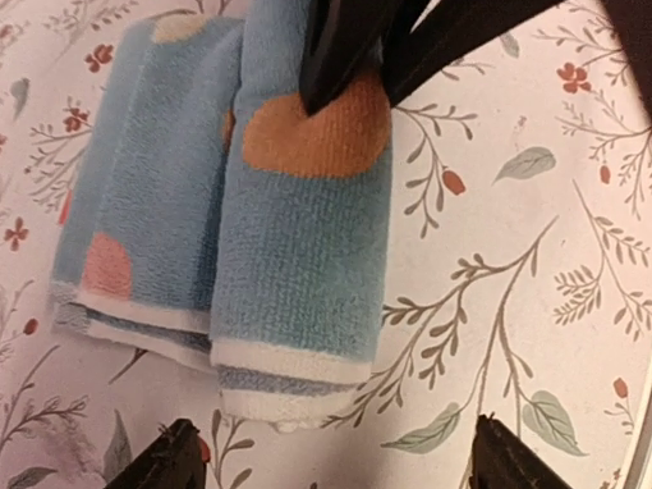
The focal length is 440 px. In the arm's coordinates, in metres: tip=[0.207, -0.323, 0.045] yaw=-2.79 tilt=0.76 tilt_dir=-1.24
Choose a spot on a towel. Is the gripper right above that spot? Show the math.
Towel: pixel (225, 236)
Spot straight below the gripper: (335, 419)
Offset right in the image ≈ -0.026 m
Offset up in the image ≈ 0.049 m
Image right, in the arm's axes = (cos(yaw), sin(yaw)) = (cos(-2.79), sin(-2.79)) = (-0.939, -0.344)
Image up, in the arm's axes = (-sin(yaw), cos(yaw)) = (0.344, -0.939)
Move = offset right * image right + offset up * image up = -0.026 * (-0.939, -0.344) + 0.049 * (0.344, -0.939) = (0.041, -0.037) m
Goal = tip + move = (0.207, -0.323) + (0.041, -0.037) = (0.248, -0.360) m
Length of the move = sqrt(0.041^2 + (-0.037)^2) = 0.055 m
Lined up (within 0.02 m)? 0.055 >= 0.02, so no
